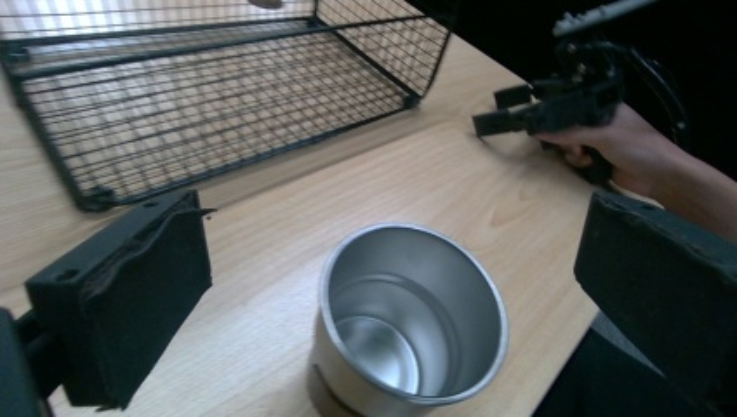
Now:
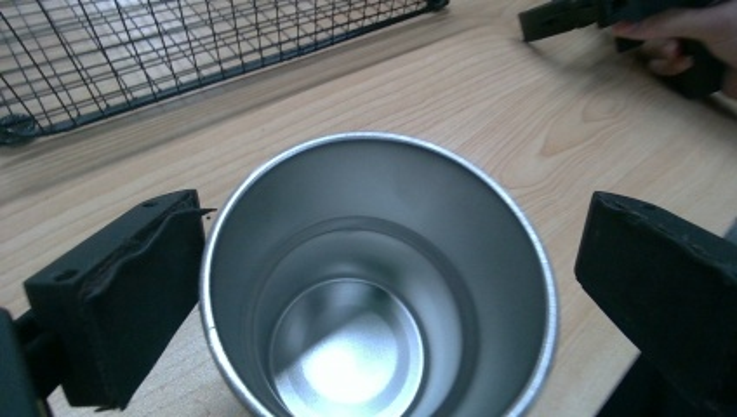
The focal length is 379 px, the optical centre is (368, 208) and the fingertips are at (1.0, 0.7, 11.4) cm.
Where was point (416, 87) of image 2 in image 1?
[399, 170]
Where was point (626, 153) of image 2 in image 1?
[550, 225]
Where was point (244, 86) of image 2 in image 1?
[271, 166]
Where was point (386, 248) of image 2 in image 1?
[395, 295]
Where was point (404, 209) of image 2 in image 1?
[411, 268]
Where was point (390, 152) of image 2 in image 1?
[408, 233]
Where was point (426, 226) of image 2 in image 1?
[425, 280]
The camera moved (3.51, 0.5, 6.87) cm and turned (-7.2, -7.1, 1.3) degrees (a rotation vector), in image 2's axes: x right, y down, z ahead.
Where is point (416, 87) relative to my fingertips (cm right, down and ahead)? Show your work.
Same point in image 1: (399, 170)
Lens distortion: small
Corrected for the turn = (399, 170) rotated by (7.2, 7.1, -1.3) degrees = (447, 119)
Shift in y = 119 − 87 = 32 px
Pixels from centre = 119 − 208 = -89 px
Depth = (focal length × move down − pixels from centre × move ahead) ÷ shift = (379 × 0.5 − (-89) × 6.87) ÷ 32 = (189.5 − (-611.43)) ÷ 32 = 800.93 ÷ 32 = 25.0 cm
Right of the camera = (x − centre x) × depth ÷ focal length = (416 − 368) × 25.0 ÷ 379 = 3.2 cm
Down from the camera = (y − centre y) × depth ÷ focal length = (87 − 208) × 25.0 ÷ 379 = -8.0 cm
Offset = (right, down, depth) − fingertips = (3.2, -8.0, 25.0) − (1.0, 0.7, 11.4) = (2.2, -8.7, 13.6) cm
Between the fingers? no
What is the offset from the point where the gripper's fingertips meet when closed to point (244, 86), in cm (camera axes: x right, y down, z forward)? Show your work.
Same point in image 1: (271, 166)
Lens distortion: small
Corrected for the turn = (271, 166) rotated by (7.2, 7.1, -1.3) degrees = (317, 120)
Shift in x = 317 − 244 = 73 px
Pixels from centre = 317 − 368 = -51 px
Depth = (focal length × move right − pixels from centre × move ahead) ÷ shift = (379 × 3.51 − (-51) × 6.87) ÷ 73 = (1330.29 − (-350.37)) ÷ 73 = 1680.66 ÷ 73 = 23.0 cm
Right of the camera = (x − centre x) × depth ÷ focal length = (244 − 368) × 23.0 ÷ 379 = -7.5 cm
Down from the camera = (y − centre y) × depth ÷ focal length = (86 − 208) × 23.0 ÷ 379 = -7.4 cm
Offset = (right, down, depth) − fingertips = (-7.5, -7.4, 23.0) − (1.0, 0.7, 11.4) = (-8.5, -8.1, 11.6) cm
Between the fingers? no
